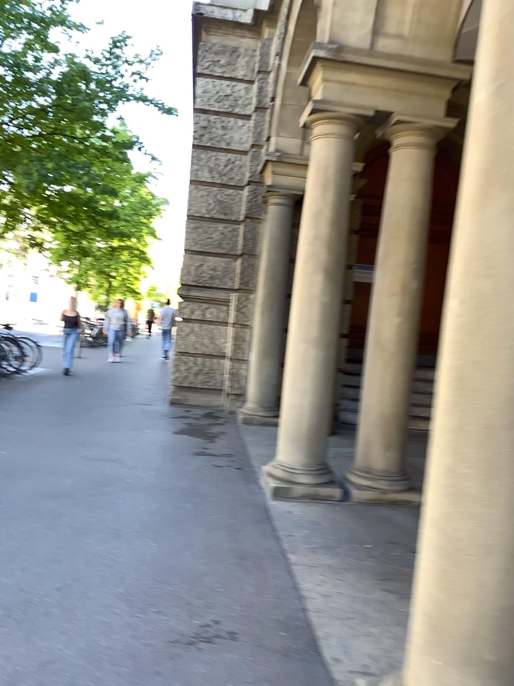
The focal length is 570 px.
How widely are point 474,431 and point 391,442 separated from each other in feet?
10.2

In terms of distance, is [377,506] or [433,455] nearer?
[433,455]

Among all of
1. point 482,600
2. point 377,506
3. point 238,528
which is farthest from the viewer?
point 377,506

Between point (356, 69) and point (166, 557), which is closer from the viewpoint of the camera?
point (166, 557)

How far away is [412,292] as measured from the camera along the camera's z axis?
4.72 meters

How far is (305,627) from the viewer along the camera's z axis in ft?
8.81

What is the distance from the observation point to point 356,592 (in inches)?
120

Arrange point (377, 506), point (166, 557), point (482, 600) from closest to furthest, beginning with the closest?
point (482, 600) → point (166, 557) → point (377, 506)

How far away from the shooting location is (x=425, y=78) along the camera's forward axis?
180 inches

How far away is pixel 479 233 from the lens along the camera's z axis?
1712mm

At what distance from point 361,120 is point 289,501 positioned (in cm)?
312

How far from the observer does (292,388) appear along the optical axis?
4.76 metres

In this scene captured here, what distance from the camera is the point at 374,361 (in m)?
4.75

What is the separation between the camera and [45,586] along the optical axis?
2902 mm

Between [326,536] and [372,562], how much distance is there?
450mm

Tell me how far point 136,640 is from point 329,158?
3652mm

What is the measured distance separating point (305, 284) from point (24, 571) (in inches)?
110

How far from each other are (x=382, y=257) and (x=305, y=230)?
68 cm

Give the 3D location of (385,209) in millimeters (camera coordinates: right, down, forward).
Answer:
(1041, -1078, 4684)

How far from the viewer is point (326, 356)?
4.64 metres

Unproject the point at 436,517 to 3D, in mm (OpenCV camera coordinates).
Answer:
(557, 550, 1791)

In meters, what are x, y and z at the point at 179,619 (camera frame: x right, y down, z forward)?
(-0.37, 1.30, 2.69)
